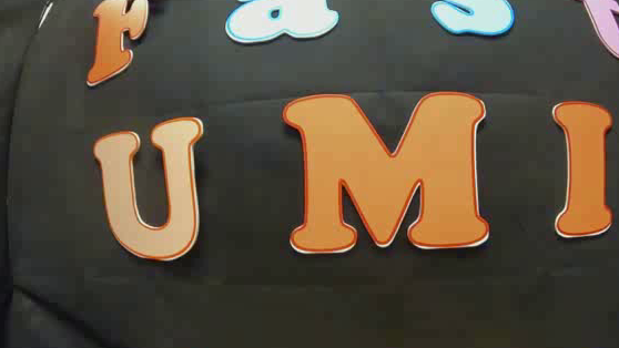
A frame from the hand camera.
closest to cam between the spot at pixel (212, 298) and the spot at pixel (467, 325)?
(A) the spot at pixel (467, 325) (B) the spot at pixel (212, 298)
(A) the spot at pixel (467, 325)
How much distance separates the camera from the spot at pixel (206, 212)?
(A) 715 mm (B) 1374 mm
(A) 715 mm
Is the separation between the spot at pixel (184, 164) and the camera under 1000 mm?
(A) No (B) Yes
(B) Yes
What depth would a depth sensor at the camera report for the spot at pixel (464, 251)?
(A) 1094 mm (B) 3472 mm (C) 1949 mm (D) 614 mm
(D) 614 mm
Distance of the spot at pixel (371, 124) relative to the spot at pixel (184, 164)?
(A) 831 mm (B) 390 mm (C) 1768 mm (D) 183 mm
(B) 390 mm
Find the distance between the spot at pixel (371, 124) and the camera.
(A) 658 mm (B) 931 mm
(A) 658 mm
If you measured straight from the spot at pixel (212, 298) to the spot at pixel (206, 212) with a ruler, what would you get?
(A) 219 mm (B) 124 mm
(A) 219 mm
